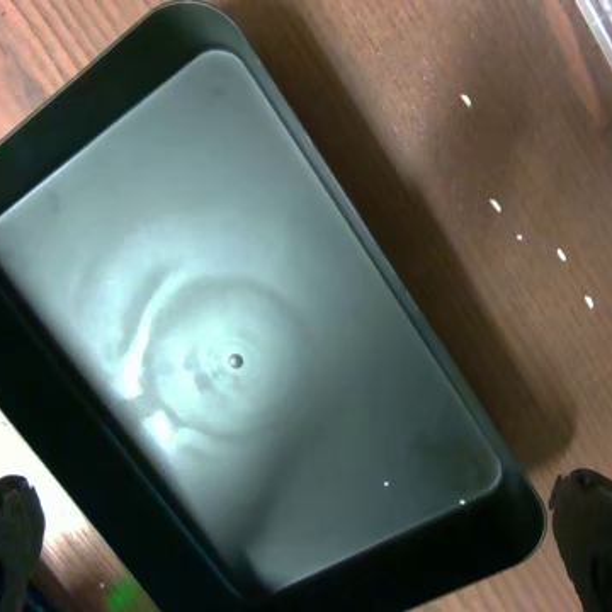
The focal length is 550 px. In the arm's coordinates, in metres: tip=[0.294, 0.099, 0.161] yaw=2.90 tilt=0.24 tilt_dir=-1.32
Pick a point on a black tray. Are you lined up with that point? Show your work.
Black tray: pixel (153, 283)
Where the gripper would land: (331, 293)
Offset right in the picture ≈ -0.087 m
Offset up in the picture ≈ 0.001 m
Picture right, in the arm's axes = (cos(yaw), sin(yaw)) = (cos(2.90), sin(2.90)) = (-0.971, 0.239)
Picture up, in the arm's axes = (-sin(yaw), cos(yaw)) = (-0.239, -0.971)
Move = offset right × picture right + offset up × picture up = -0.087 × (-0.971, 0.239) + 0.001 × (-0.239, -0.971) = (0.084, -0.022) m
Target = tip + move = (0.294, 0.099) + (0.084, -0.022) = (0.378, 0.077) m
Length of the move = √(0.084² + (-0.022)²) = 0.087 m
Lined up (within 0.02 m)? 0.087 ≥ 0.02, so no
